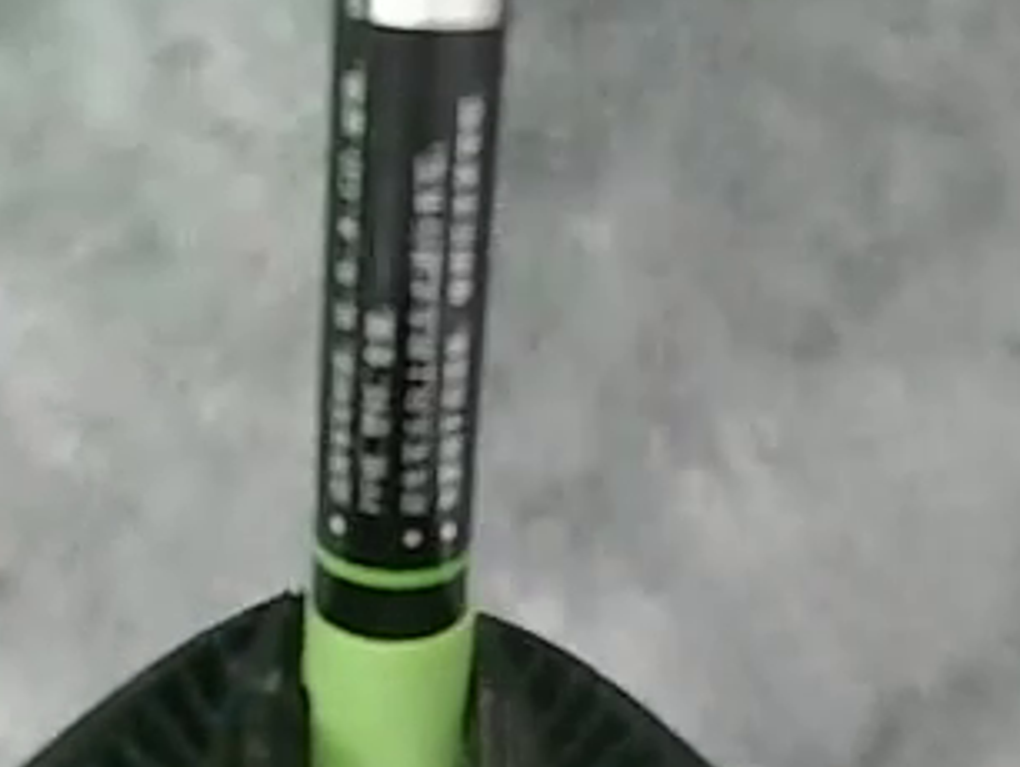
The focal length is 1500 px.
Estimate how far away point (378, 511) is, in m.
0.110
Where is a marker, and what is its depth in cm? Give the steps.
Position in the image: (411, 221)
Edges: (322, 329), (482, 336)
Size in pixels = √((482 - 322)² + (336 - 329)²) = 160 px
Actual size ≈ 1.1 cm
Distance = focal length × actual size / size in pixels = 1500 × 1.1 / 160 = 10.3 cm
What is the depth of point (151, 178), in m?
0.131
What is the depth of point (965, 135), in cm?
12.6
